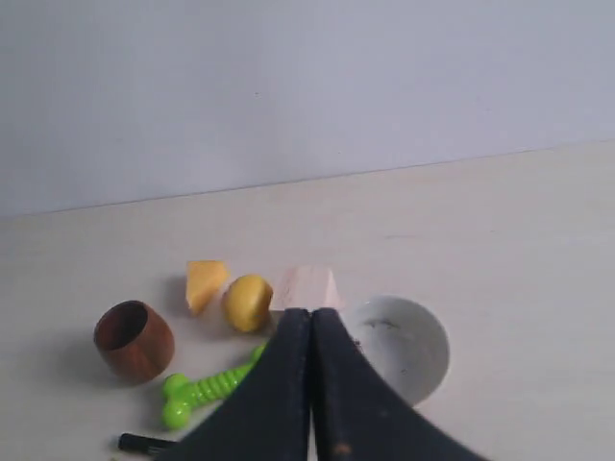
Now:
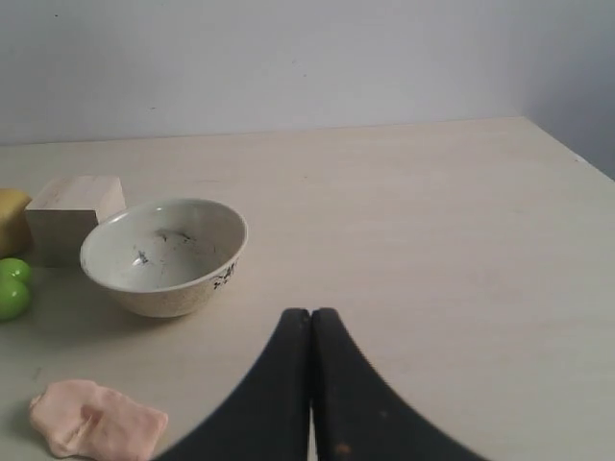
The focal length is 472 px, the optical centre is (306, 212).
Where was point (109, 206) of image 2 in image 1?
[327, 298]
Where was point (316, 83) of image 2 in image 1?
[496, 120]
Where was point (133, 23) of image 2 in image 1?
[319, 96]
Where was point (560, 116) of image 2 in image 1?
out of view
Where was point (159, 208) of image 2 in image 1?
[367, 302]
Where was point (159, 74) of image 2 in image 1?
[343, 131]
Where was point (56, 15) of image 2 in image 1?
[256, 99]
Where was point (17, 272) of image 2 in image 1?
hidden
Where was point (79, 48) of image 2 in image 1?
[275, 120]
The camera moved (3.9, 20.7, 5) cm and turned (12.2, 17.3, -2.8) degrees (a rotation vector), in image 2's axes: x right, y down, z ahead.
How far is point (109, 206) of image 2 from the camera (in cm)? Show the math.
Same point in image 1: (327, 298)
Lens distortion: small
With the camera's turn undone = (327, 298) rotated by (-12.2, -17.3, 2.8) degrees = (170, 411)
Disparity in y = 411 - 206 = 205 px
Pixels from centre = 411 - 212 = 199 px
Depth = (focal length · move down - pixels from centre · move ahead) / disparity = (472 · 20.7 - 199 · 5) / 205 = (9770.4 - 995) / 205 = 8775.4 / 205 = 42.8 cm
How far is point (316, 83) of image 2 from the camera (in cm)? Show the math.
Same point in image 1: (496, 120)
Lens distortion: small
With the camera's turn undone = (496, 120) rotated by (-12.2, -17.3, 2.8) degrees = (344, 230)
Disparity in y = 230 - 83 = 147 px
Pixels from centre = 230 - 212 = 18 px
Depth = (focal length · move down - pixels from centre · move ahead) / disparity = (472 · 20.7 - 18 · 5) / 147 = (9770.4 - 90) / 147 = 9680.4 / 147 = 65.9 cm
